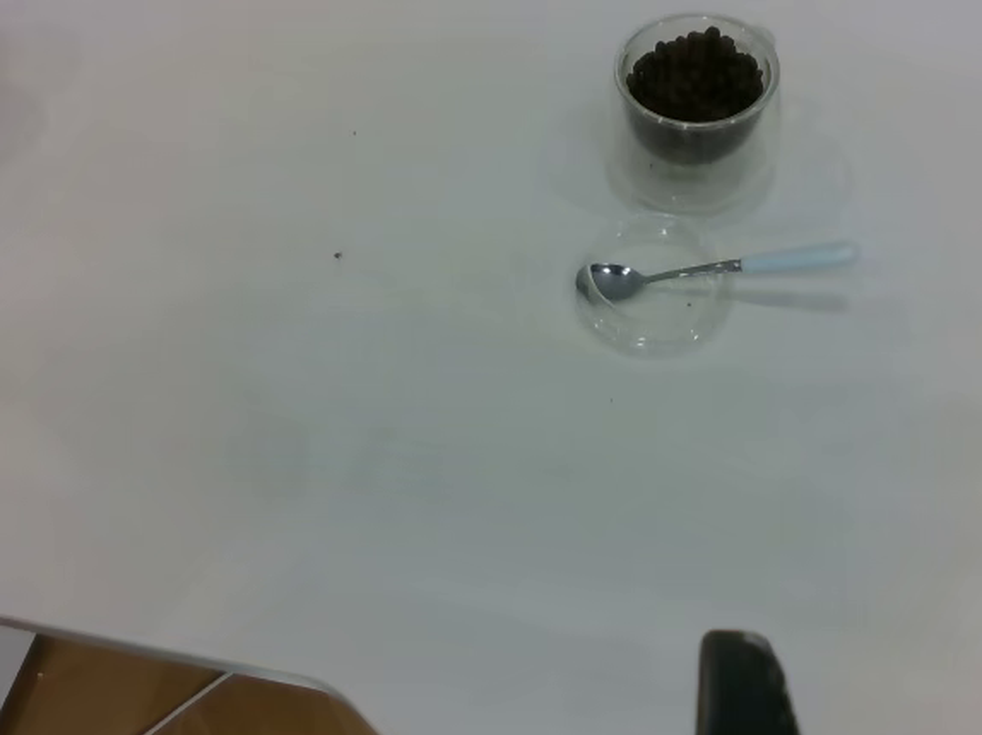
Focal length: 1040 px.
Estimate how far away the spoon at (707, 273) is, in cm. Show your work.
Actual span ≈ 15.6 cm
Endpoints: (577, 285), (854, 260)
Apparent span = √((854 - 577)² + (285 - 260)²) = 278 px
Depth = focal length × actual span / apparent span = 1040 × 15.6 / 278 = 58.4 cm
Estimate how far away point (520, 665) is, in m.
0.482
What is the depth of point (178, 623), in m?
0.501
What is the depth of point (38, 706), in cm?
126.1
